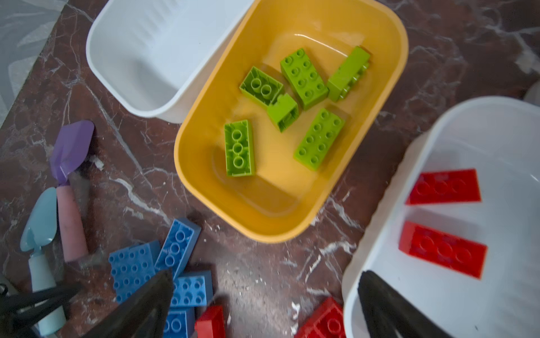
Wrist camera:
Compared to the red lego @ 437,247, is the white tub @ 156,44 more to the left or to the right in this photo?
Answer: left
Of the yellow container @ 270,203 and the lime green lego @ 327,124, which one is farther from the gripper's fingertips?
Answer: the lime green lego
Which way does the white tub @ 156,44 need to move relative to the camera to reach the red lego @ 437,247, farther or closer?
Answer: closer
